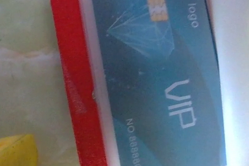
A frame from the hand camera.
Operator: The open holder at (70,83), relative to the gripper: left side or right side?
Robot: left
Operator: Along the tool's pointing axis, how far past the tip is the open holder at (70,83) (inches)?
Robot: 0.5 in
